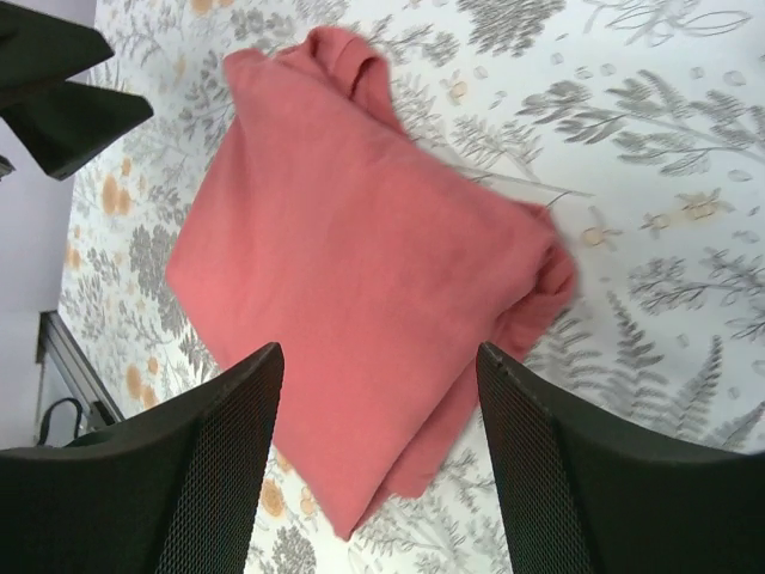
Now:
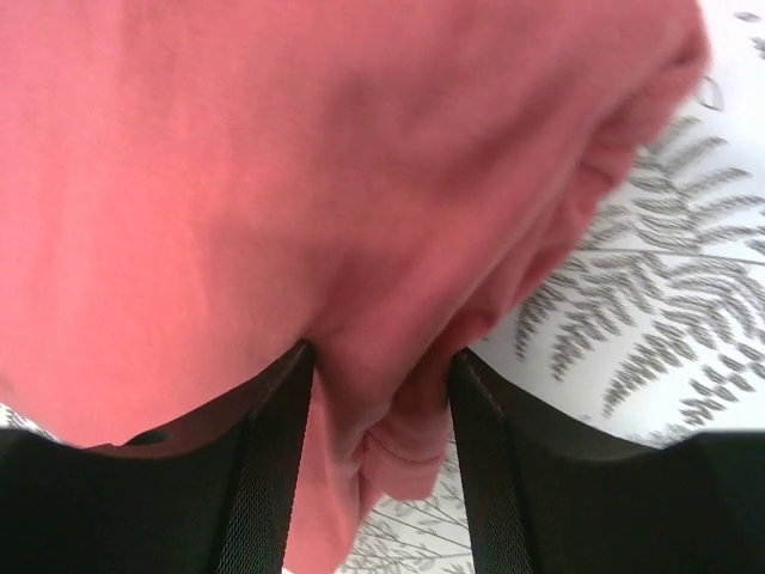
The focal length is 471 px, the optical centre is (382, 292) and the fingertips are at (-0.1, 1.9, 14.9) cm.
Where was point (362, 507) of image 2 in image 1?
[379, 494]
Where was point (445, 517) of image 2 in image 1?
[425, 515]
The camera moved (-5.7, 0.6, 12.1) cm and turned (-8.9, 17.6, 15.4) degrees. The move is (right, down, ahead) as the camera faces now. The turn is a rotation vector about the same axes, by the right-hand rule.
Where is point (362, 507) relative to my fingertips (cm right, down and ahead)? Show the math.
Same point in image 1: (379, 494)
Lens distortion: small
Corrected for the turn = (379, 494) rotated by (8.9, -17.6, -15.4) degrees = (280, 431)
Shift in x = 280 - 362 = -82 px
Pixels from centre = 280 - 382 = -102 px
Depth = (focal length × move right - pixels from centre × move ahead) / shift = (471 × (-5.7) - (-102) × 12.1) / (-82) = (-2684.7 - (-1234.2)) / (-82) = -1450.5 / (-82) = 17.7 cm
Right of the camera = (x - centre x) × depth / focal length = (362 - 382) × 17.7 / 471 = -0.8 cm
Down from the camera = (y - centre y) × depth / focal length = (507 - 292) × 17.7 / 471 = 8.1 cm
From the fingertips = (right, down, depth) - fingertips = (-0.8, 8.1, 17.7) - (-0.1, 1.9, 14.9) = (-0.7, 6.2, 2.8) cm
Between the fingers? no
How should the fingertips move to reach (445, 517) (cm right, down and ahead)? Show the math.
Same point in image 1: (425, 515)
Lens distortion: small
Corrected for the turn = (425, 515) rotated by (8.9, -17.6, -15.4) degrees = (328, 432)
Shift in x = 328 - 445 = -117 px
Pixels from centre = 328 - 382 = -54 px
Depth = (focal length × move right - pixels from centre × move ahead) / shift = (471 × (-5.7) - (-54) × 12.1) / (-117) = (-2684.7 - (-653.4)) / (-117) = -2031.3 / (-117) = 17.4 cm
Right of the camera = (x - centre x) × depth / focal length = (445 - 382) × 17.4 / 471 = 2.3 cm
Down from the camera = (y - centre y) × depth / focal length = (517 - 292) × 17.4 / 471 = 8.3 cm
From the fingertips = (right, down, depth) - fingertips = (2.3, 8.3, 17.4) - (-0.1, 1.9, 14.9) = (2.4, 6.4, 2.5) cm
Between the fingers? no
